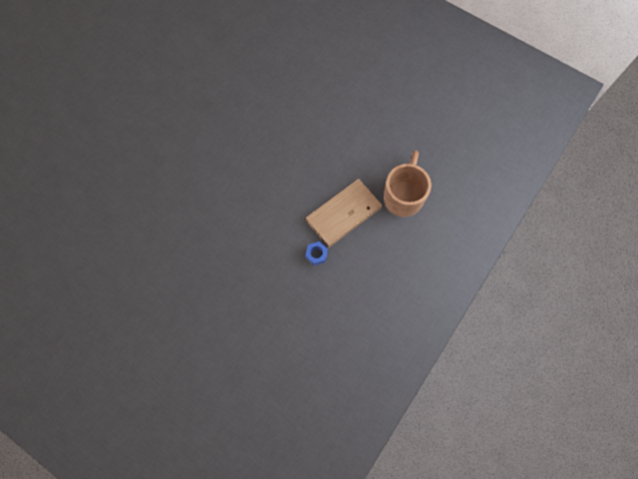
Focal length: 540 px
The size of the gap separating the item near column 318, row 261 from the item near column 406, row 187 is 125 millimeters.
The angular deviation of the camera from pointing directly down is 18°.
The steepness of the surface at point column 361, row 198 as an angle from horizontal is 0°.
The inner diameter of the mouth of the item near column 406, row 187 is 62 millimeters.
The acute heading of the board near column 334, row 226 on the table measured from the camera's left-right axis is 38°.
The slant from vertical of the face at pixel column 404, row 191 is 90°.
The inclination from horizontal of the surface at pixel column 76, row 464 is 0°.
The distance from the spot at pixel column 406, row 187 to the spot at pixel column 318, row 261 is 200 millimeters.
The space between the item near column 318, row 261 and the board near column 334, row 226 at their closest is 6 millimeters.
